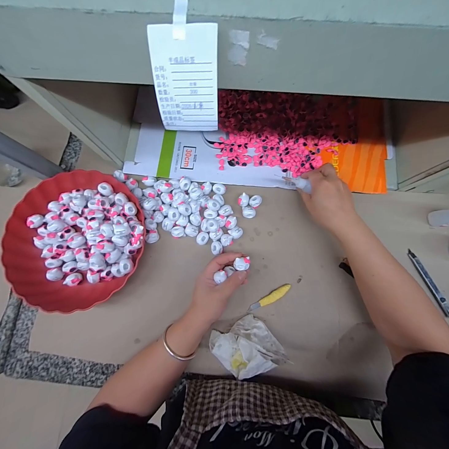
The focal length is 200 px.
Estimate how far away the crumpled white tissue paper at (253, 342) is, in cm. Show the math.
Opposite edges: (217, 359), (273, 334)
Actual span across the view ≈ 10.2 cm
Span in the image = √((273 - 217)² + (359 - 334)²) = 61 px
Depth = focal length × actual span / span in the image = 200 × 10.2 / 61 = 33.4 cm
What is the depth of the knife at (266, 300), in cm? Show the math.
Opposite edges: (247, 312), (291, 286)
Actual span across the view ≈ 9.3 cm
Span in the image = √((291 - 247)² + (312 - 286)²) = 51 px
Depth = focal length × actual span / span in the image = 200 × 9.3 / 51 = 36.5 cm
